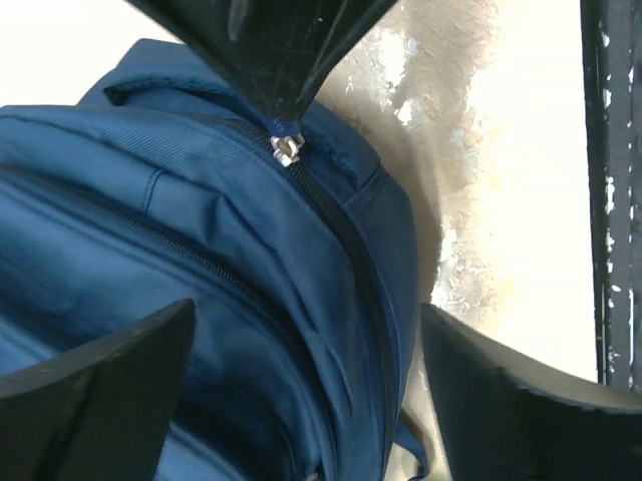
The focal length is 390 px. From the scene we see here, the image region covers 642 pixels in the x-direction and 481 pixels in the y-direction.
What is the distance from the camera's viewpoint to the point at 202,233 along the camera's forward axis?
0.502ft

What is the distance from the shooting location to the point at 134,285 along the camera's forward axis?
151 millimetres

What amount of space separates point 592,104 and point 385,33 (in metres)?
0.103

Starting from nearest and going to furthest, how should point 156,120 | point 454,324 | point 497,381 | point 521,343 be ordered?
point 497,381
point 454,324
point 156,120
point 521,343

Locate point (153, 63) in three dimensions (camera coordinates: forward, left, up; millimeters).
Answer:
(183, 82, 85)

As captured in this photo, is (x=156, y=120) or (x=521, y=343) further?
(x=521, y=343)

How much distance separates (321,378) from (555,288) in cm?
14.4

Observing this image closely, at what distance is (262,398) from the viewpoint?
0.147 metres

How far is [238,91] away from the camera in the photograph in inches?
4.17

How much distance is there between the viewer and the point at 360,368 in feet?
0.507

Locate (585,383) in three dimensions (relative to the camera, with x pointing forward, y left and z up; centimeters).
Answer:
(7.6, -5.1, -2.8)

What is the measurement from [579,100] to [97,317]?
0.762 ft

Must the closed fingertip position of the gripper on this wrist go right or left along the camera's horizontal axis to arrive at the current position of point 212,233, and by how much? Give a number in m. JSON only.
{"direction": "left", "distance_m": 0.037}

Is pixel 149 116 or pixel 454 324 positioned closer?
pixel 454 324

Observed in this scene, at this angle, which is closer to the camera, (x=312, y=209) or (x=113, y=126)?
(x=312, y=209)

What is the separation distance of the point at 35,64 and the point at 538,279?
383 millimetres

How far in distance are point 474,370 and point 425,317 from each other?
0.042 m

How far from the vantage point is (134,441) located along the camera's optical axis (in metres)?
0.099

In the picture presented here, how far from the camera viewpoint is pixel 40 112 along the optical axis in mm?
181

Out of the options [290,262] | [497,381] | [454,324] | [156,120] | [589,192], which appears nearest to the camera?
[497,381]

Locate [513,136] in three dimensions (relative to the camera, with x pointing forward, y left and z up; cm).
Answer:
(19.3, -9.2, 5.3)

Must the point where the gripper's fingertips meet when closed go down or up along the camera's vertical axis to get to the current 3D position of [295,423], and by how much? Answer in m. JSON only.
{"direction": "down", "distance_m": 0.043}

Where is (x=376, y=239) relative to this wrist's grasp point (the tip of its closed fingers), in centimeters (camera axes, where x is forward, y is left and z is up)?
(2.0, -2.9, 2.6)

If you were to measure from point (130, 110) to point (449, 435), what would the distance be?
179 mm

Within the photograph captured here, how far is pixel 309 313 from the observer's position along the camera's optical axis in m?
0.142

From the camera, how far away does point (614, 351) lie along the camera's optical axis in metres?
0.208

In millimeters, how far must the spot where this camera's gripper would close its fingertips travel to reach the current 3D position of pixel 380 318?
36
